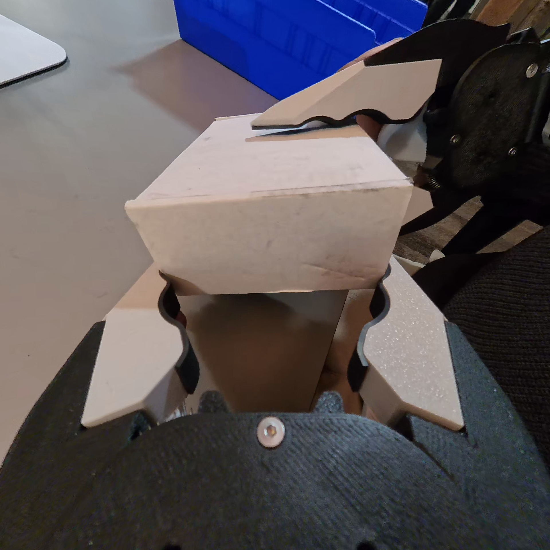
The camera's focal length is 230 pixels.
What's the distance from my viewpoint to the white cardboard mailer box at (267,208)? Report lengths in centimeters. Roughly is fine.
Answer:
roughly 8 centimeters
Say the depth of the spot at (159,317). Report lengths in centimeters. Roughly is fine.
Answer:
roughly 8 centimeters
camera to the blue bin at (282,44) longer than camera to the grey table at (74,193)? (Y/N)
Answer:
Y
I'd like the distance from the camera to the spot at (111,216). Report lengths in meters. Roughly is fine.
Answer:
roughly 0.18 meters
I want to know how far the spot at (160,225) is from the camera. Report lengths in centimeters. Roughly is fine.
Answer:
roughly 9 centimeters
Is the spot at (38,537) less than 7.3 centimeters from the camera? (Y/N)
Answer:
Y
